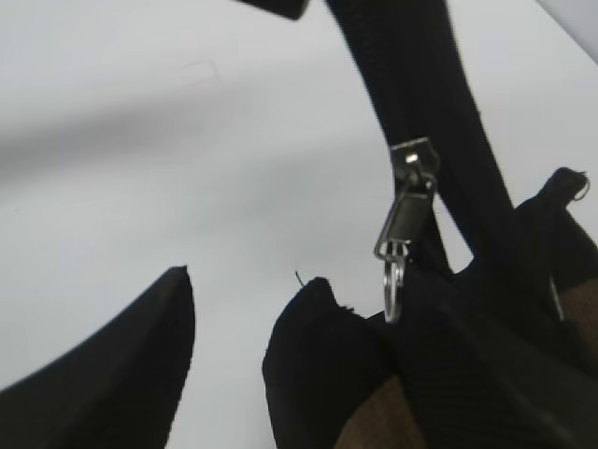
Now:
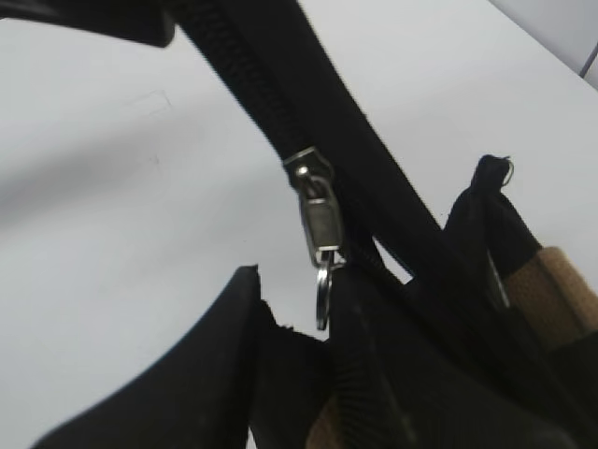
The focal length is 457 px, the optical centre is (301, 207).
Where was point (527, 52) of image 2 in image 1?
[584, 69]
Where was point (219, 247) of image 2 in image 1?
[250, 222]
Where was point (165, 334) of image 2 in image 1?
hidden
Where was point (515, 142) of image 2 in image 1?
[561, 158]
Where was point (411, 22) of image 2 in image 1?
[469, 23]
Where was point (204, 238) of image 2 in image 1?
[236, 212]
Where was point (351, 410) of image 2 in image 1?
on the gripper
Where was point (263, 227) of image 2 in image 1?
[296, 209]
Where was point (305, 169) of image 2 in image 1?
[415, 158]
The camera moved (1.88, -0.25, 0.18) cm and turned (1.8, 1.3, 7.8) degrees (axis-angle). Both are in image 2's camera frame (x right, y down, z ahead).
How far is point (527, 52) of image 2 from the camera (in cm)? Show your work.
In image 1: (584, 69)
Lens distortion: small
Without the rotation = (584, 69) rotated by (-1.8, -1.3, -7.8) degrees = (547, 51)
Shift in x = 547 - 527 = 20 px
Pixels from centre = 547 - 301 = 246 px
Depth = (focal length · move right - pixels from centre · move ahead) / shift = (457 · 1.88 - 246 · 0.18) / 20 = (859.16 - 44.28) / 20 = 814.88 / 20 = 40.7 cm
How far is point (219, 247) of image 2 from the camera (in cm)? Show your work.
In image 1: (250, 222)
Lens distortion: small
Without the rotation = (250, 222) rotated by (-1.8, -1.3, -7.8) degrees = (243, 244)
Shift in x = 243 - 219 = 24 px
Pixels from centre = 243 - 301 = -58 px
Depth = (focal length · move right - pixels from centre · move ahead) / shift = (457 · 1.88 - (-58) · 0.18) / 24 = (859.16 - (-10.44)) / 24 = 869.6 / 24 = 36.2 cm
